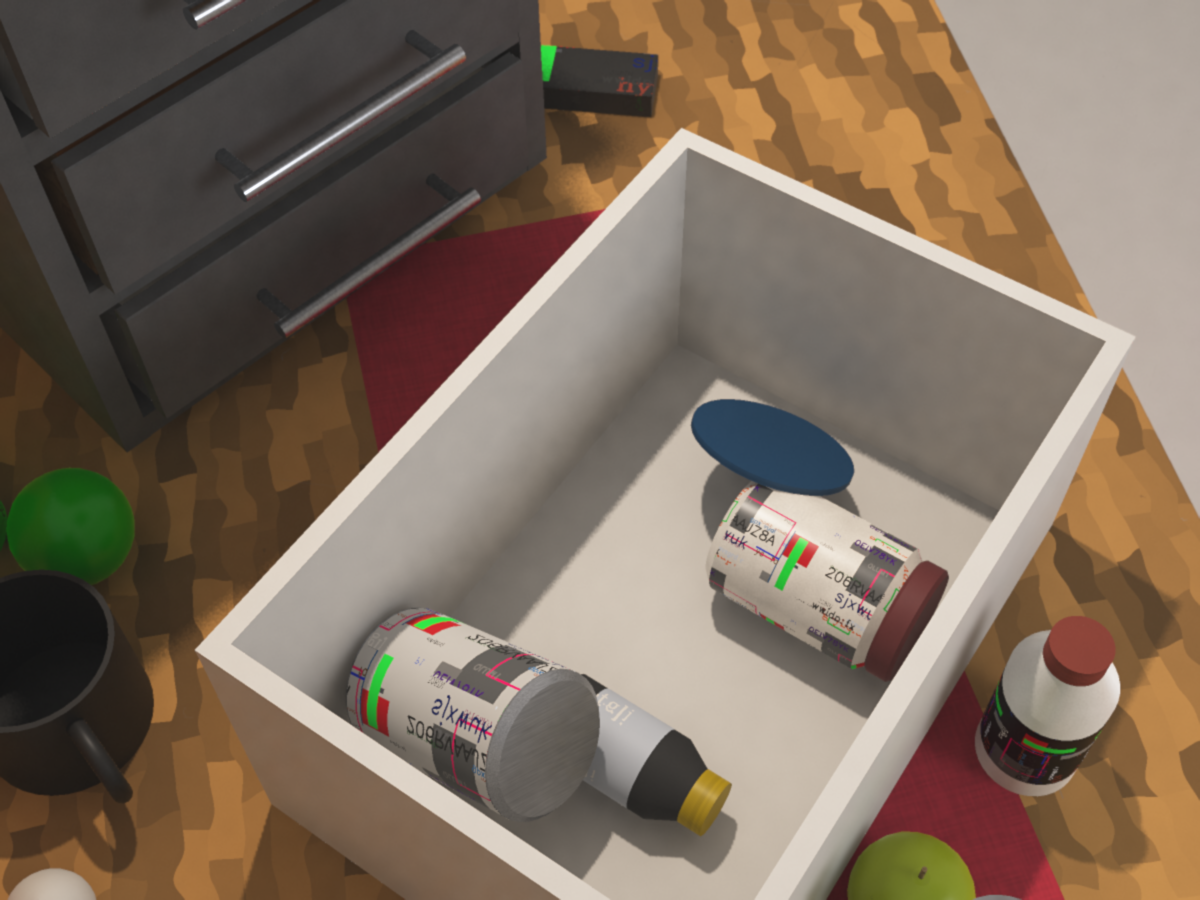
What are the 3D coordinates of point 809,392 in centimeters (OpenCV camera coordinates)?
(12.5, -3.4, 89.3)

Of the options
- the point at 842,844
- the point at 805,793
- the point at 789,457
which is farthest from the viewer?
the point at 789,457

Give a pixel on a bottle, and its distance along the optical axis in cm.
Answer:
(652,766), 73.1 cm

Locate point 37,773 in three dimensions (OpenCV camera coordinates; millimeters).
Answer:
(-282, 162, 752)

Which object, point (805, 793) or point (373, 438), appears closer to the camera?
point (805, 793)

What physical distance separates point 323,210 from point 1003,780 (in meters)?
0.494

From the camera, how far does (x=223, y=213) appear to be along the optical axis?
2.696 ft

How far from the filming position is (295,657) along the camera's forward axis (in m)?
0.692

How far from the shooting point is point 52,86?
0.690 meters

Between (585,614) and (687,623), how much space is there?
0.185ft

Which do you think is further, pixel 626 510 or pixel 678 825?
pixel 626 510

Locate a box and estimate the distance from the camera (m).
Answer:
(599,80), 1.054 m

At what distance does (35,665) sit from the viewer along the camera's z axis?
0.814 metres

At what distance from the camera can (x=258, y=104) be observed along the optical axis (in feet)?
2.600

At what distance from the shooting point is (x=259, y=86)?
2.576 feet

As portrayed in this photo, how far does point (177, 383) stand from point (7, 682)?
0.630ft

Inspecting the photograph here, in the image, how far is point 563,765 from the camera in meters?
0.705

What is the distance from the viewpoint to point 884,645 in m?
0.758

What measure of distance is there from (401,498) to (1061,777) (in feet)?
1.174
